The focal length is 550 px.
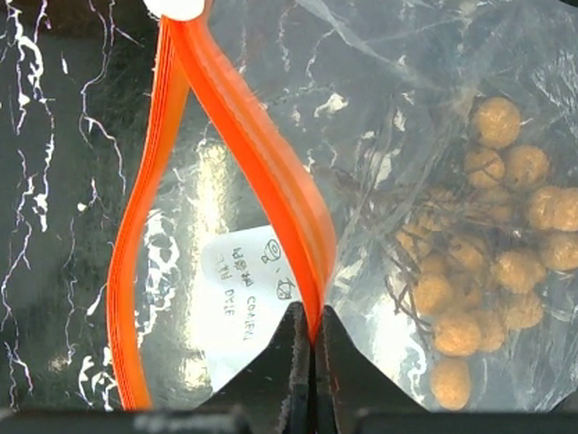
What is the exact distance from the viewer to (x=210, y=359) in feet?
1.276

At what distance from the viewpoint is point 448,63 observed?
0.326 m

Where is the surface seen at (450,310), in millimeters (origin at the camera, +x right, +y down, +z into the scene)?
(103, 60, 339)

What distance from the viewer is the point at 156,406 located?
0.401 meters

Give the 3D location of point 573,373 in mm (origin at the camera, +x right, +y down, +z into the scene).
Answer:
(185, 102, 338)

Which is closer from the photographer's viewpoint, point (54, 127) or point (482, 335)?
point (482, 335)

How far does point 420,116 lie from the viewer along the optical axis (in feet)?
1.095

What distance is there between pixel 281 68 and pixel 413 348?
0.198 m

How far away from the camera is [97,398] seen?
412 mm

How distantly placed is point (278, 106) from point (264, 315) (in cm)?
14.0

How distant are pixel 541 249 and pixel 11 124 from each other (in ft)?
1.199

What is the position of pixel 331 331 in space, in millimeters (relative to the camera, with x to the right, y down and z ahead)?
(9, 25, 118)

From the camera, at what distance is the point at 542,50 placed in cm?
31.4

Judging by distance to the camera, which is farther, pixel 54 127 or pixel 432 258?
pixel 54 127

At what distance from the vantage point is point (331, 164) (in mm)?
349

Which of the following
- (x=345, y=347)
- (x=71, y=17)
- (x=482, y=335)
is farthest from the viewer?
(x=71, y=17)

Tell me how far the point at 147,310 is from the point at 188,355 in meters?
0.043

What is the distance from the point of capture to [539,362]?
1.114 feet

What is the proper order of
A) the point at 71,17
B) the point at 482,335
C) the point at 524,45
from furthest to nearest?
the point at 71,17 → the point at 482,335 → the point at 524,45

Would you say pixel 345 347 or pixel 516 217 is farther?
pixel 516 217

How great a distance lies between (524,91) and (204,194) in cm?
21.2

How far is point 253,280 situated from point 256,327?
1.33 inches

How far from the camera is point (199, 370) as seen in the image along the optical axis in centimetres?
39.2
